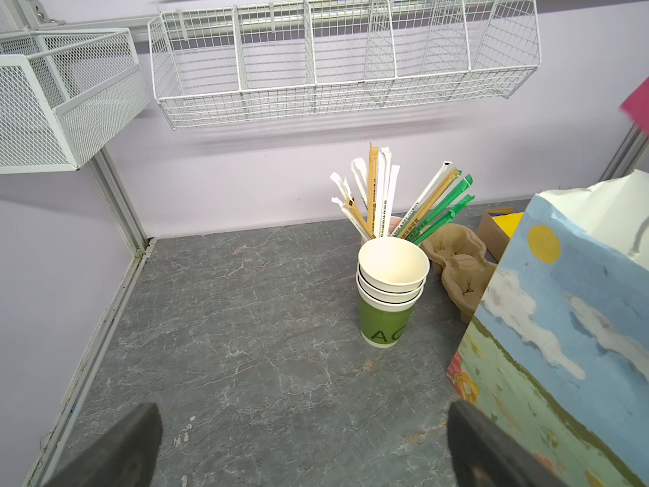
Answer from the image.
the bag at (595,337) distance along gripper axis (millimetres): 101
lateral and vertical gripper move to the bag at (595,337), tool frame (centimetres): right 22.0, down 5.7
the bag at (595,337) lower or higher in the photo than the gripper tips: higher
